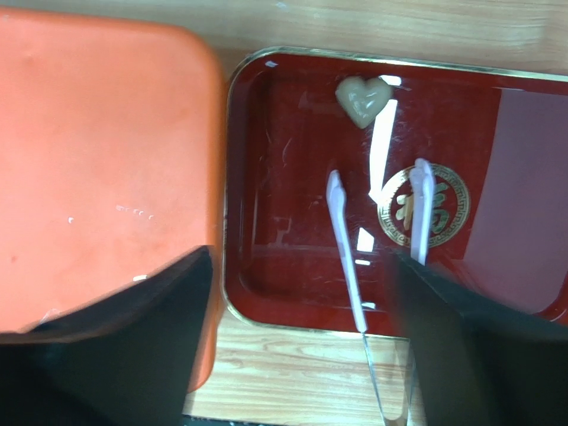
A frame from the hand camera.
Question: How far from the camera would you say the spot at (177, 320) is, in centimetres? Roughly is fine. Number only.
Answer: 11

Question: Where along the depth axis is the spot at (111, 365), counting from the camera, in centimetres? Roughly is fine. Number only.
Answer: 8

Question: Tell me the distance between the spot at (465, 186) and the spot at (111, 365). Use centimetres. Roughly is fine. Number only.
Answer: 21

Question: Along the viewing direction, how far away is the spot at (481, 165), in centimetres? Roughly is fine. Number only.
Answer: 22

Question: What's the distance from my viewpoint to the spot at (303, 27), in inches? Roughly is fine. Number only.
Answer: 8

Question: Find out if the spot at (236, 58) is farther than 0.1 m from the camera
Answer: yep

